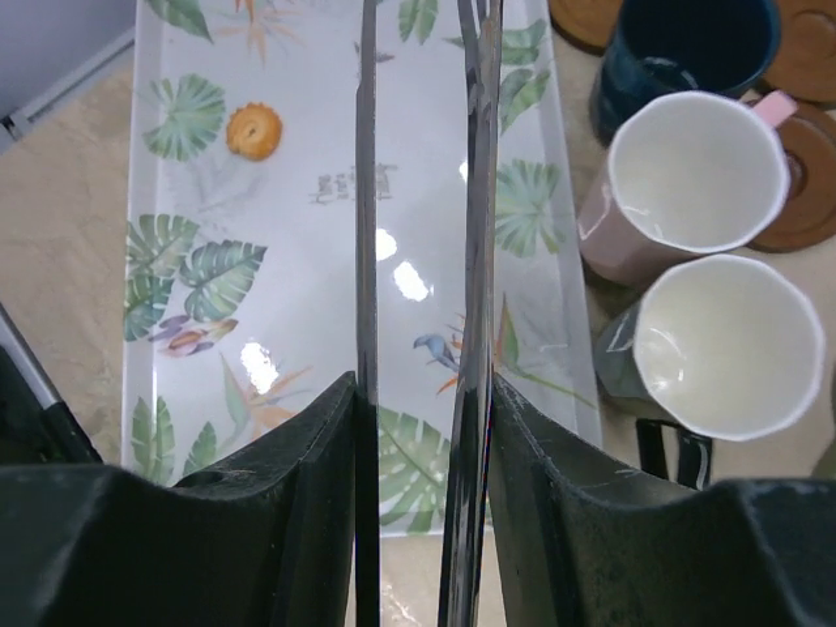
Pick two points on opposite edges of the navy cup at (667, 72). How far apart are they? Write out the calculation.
Real size ≈ 9.1 cm
Edge pixels: (598, 72), (763, 72)
Size in the image = 763 − 598 = 165 px
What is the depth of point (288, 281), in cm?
35.4
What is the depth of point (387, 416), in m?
0.34
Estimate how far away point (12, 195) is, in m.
0.39
